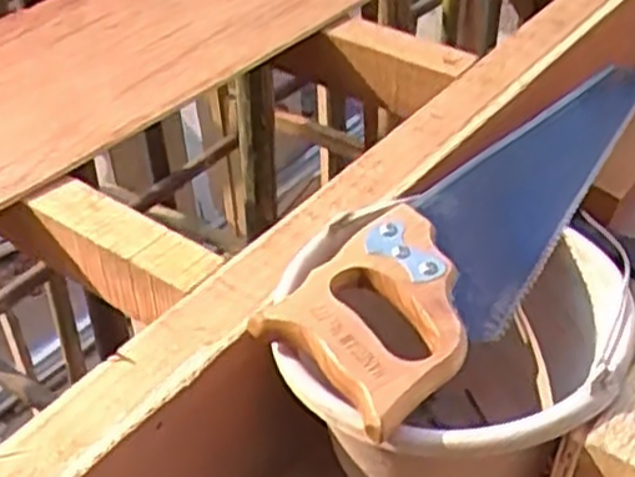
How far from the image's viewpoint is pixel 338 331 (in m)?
0.56

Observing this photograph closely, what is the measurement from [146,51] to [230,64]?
0.442 ft

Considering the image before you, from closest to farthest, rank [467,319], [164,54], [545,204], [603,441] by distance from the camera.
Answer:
[603,441]
[467,319]
[545,204]
[164,54]

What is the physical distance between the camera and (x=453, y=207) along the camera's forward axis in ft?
2.31

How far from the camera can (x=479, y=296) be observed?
0.62 metres

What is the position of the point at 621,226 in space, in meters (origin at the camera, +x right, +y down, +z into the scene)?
(0.332, -0.013, 0.957)

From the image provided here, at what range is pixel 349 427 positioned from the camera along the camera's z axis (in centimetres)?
54.2

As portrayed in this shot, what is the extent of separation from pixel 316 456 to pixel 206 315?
0.20m

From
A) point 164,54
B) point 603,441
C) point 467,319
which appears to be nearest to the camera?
point 603,441

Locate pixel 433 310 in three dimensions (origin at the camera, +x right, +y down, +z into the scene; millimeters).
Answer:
(77, 48, 584)

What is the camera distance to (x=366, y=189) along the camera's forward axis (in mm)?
769

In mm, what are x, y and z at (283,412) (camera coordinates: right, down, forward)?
(-27, 140, 705)

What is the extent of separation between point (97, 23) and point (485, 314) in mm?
633

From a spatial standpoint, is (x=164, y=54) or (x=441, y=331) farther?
(x=164, y=54)

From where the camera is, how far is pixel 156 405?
0.58 meters

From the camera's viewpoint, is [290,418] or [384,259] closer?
[384,259]

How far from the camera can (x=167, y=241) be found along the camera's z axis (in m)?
0.72

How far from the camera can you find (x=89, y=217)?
752 millimetres

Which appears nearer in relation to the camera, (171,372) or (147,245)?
(171,372)

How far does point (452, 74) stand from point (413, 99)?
5.2 cm

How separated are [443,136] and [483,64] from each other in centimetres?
13.8

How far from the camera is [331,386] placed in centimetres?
56.2

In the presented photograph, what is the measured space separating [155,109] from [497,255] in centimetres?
39.7
